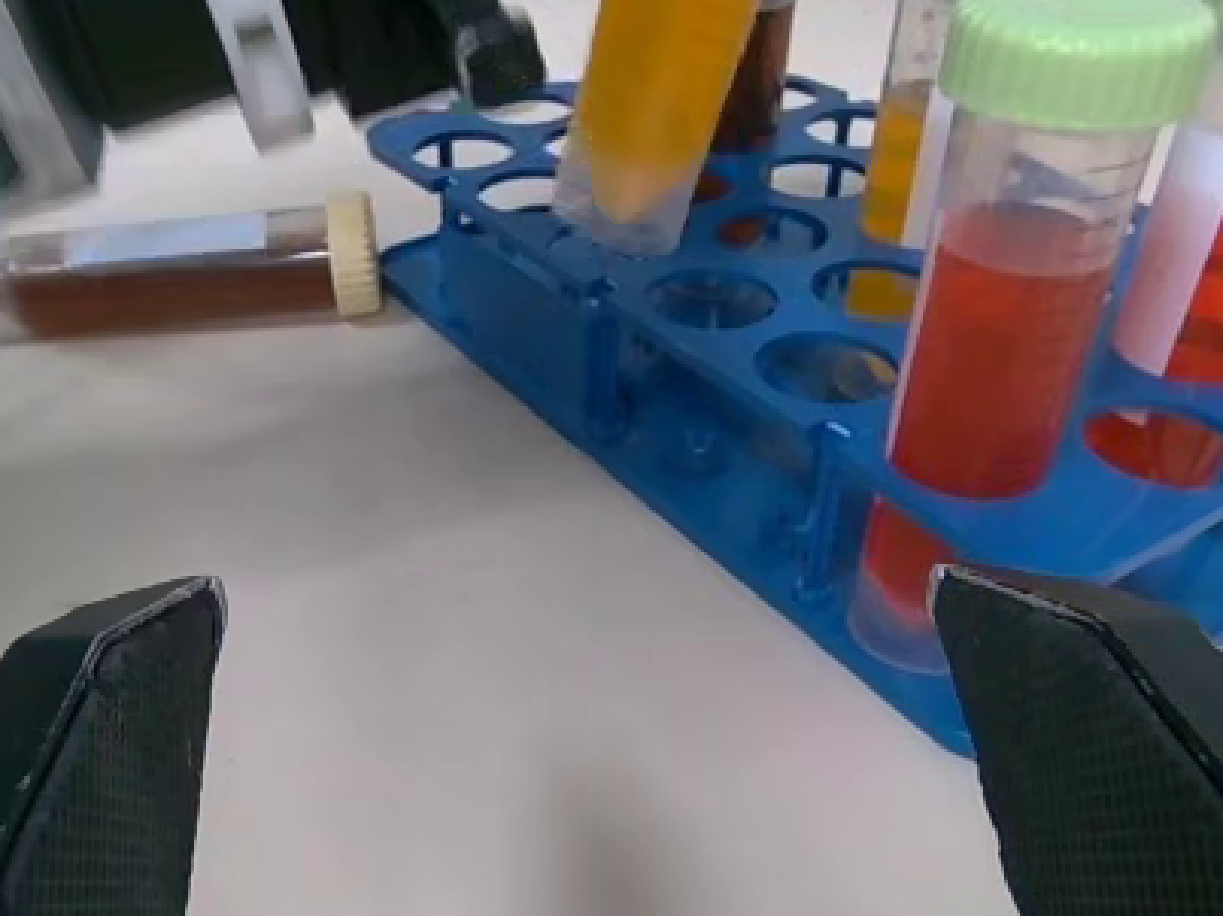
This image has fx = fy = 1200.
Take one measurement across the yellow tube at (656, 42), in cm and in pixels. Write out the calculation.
Actual span ≈ 2.5 cm
Edges: (599, 23), (734, 70)
Apparent span = √((734 − 599)² + (70 − 23)²) = 143 px
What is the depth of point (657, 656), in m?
0.228
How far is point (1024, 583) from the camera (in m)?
0.090
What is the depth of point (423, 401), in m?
0.300
